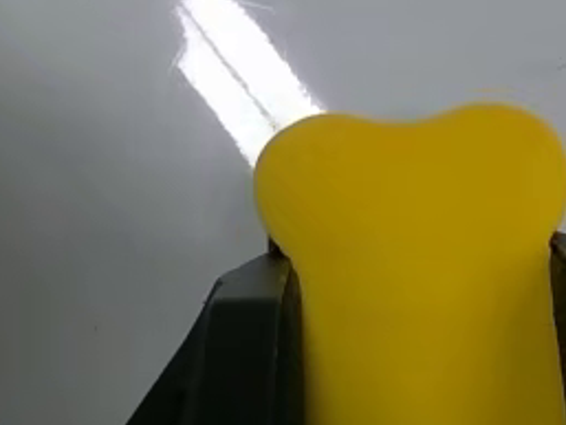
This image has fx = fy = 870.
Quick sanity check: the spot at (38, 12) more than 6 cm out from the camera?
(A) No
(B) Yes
(B) Yes
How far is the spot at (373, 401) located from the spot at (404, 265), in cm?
1.5 cm
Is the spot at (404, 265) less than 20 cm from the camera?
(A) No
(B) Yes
(B) Yes
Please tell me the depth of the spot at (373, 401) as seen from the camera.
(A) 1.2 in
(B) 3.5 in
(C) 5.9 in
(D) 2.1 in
(B) 3.5 in
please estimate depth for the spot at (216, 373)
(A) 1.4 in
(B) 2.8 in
(B) 2.8 in
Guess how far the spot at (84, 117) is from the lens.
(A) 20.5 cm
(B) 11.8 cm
(B) 11.8 cm
